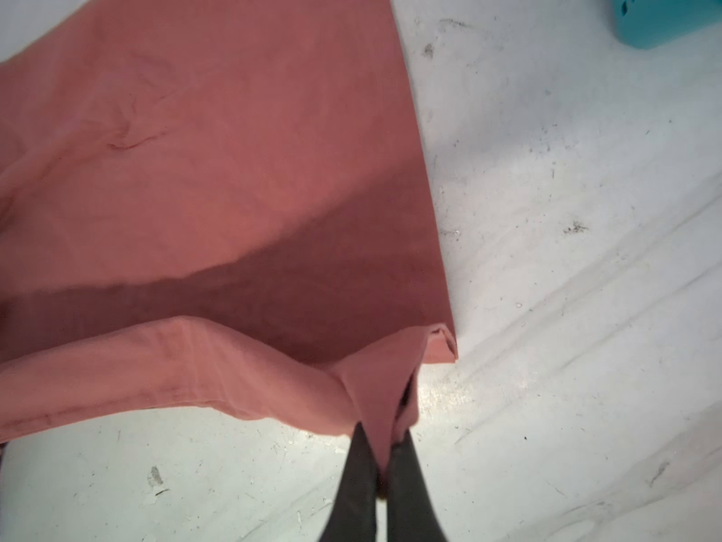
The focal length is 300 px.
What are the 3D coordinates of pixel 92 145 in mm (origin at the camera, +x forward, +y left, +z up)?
(268, 224, 99)

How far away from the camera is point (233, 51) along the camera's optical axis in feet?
0.745

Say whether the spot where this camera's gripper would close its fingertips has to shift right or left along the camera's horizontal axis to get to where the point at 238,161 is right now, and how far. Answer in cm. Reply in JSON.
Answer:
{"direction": "left", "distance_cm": 9.8}

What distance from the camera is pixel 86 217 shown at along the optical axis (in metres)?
0.280

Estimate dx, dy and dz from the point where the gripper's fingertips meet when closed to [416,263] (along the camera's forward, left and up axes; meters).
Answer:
(0.121, -0.035, 0.054)

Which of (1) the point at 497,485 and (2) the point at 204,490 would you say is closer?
(1) the point at 497,485

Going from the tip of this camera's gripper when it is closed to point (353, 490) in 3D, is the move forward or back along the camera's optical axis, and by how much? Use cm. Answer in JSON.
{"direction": "back", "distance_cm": 2.8}

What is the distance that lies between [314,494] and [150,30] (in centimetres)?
37.3

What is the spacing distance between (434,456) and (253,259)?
0.202 metres

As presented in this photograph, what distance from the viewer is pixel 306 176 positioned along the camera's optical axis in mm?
227

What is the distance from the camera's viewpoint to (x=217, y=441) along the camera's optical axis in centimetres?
28.3

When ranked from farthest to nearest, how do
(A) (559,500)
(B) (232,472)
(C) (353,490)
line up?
(B) (232,472) > (A) (559,500) > (C) (353,490)

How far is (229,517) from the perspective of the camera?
0.961 feet

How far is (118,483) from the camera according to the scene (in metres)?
0.320

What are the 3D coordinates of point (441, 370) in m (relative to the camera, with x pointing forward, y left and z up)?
(0.224, -0.060, -0.069)

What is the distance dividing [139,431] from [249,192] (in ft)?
0.789

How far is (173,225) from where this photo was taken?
0.853 ft

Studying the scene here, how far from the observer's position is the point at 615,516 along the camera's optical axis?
20.9 centimetres

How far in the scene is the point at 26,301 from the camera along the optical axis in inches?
12.11

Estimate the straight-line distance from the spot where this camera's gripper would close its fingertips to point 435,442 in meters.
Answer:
0.166

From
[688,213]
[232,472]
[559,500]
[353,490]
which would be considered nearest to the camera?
[353,490]

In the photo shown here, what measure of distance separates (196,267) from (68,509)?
0.984 ft

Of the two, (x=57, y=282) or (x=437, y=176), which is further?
(x=57, y=282)

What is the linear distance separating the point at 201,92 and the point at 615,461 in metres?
0.392

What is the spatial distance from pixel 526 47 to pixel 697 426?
0.838 ft

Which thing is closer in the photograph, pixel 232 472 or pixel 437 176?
pixel 437 176

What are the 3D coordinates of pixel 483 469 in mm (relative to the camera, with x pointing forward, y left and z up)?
(227, -93, -140)
